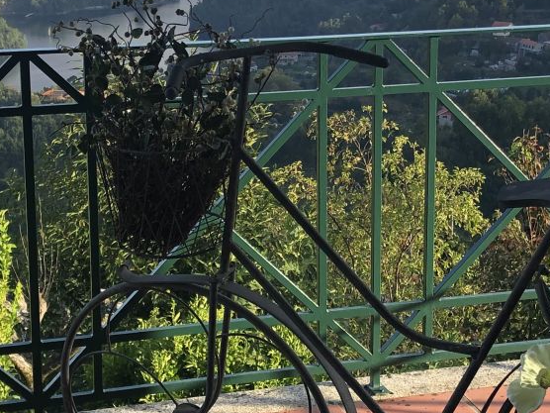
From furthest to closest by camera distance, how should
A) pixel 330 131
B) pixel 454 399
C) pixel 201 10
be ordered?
pixel 330 131 > pixel 201 10 > pixel 454 399

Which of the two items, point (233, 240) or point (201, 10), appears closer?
point (233, 240)

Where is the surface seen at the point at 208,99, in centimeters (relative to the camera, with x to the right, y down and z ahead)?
(-13, -21, 223)

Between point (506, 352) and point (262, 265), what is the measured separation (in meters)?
0.88

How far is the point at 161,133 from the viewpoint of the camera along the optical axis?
7.18 ft

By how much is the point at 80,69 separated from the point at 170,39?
0.99 ft

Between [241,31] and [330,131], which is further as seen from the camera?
[330,131]

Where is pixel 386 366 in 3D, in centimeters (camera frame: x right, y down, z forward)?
(31, 45, 319)

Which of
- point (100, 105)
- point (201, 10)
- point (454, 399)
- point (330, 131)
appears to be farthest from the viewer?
point (330, 131)

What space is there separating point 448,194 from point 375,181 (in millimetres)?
6363

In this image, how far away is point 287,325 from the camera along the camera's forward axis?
2.18 meters

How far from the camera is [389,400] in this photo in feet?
9.87

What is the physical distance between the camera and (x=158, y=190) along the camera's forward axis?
2.19 m

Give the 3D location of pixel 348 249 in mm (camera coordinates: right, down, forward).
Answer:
(562, 322, 8693)

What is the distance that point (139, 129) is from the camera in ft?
7.28

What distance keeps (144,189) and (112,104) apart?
201 mm

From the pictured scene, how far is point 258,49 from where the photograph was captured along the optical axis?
1.99 m

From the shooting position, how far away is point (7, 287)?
531 cm

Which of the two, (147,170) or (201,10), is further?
(201,10)

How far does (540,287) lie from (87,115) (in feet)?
3.85

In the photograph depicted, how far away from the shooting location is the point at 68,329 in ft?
7.95

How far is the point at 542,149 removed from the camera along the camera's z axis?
21.7 feet

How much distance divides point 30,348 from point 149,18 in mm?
901
